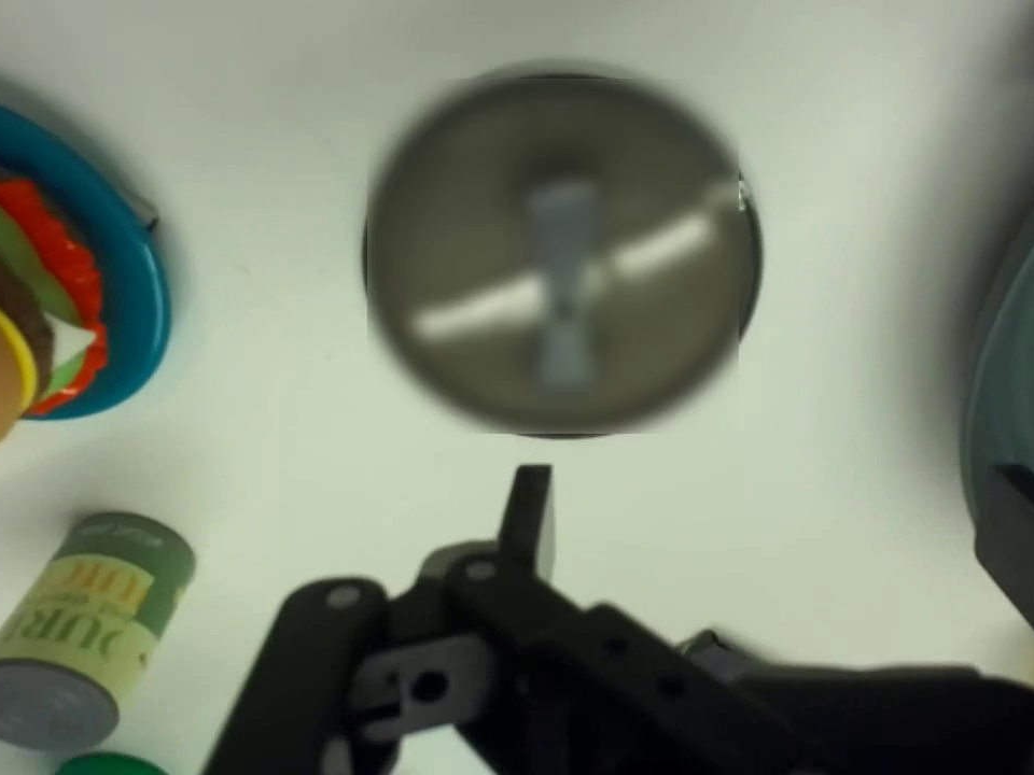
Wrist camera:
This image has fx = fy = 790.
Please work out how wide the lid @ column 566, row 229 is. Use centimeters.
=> 11.4cm
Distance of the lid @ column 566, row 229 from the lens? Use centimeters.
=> 22.3cm
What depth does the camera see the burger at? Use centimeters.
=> 18.5cm
